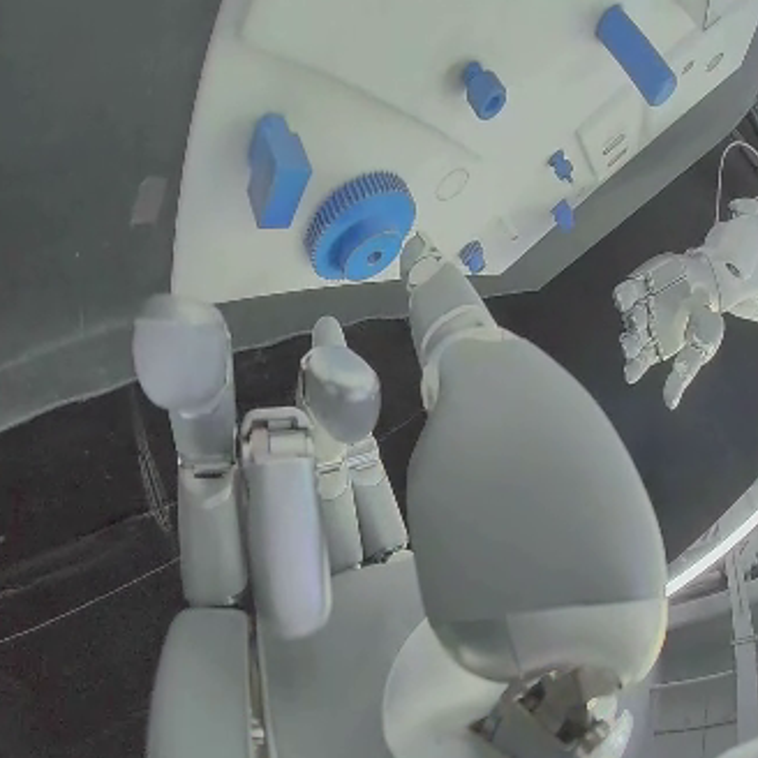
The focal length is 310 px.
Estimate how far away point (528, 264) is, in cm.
46.2
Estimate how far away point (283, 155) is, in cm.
7.7
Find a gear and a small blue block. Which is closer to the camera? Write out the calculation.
Gear: at (359, 223), depth ≈ 13.6 cm
Small blue block: at (278, 169), depth ≈ 7.5 cm
Compare the depths: 7.5 < 13.6
Answer: small blue block
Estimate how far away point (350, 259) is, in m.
0.14
